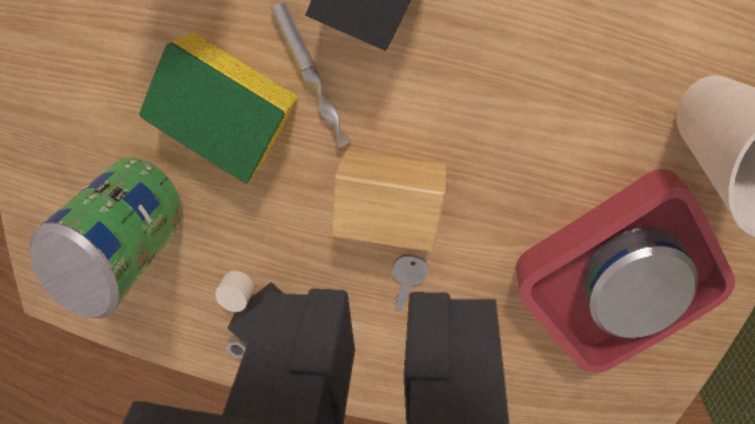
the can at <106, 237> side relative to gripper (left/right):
Left.
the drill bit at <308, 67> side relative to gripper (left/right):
Left.
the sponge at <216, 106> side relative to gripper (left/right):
Left.
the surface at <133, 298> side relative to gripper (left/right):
Left.
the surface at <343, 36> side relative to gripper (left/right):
Left.
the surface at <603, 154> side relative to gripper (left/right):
Right.
